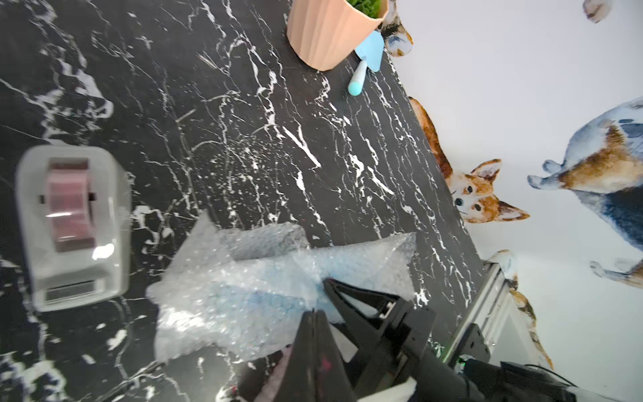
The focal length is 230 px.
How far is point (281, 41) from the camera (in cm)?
38.2
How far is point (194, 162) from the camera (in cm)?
26.3
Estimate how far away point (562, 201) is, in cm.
46.3
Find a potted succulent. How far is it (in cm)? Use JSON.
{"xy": [329, 25], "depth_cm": 31.9}
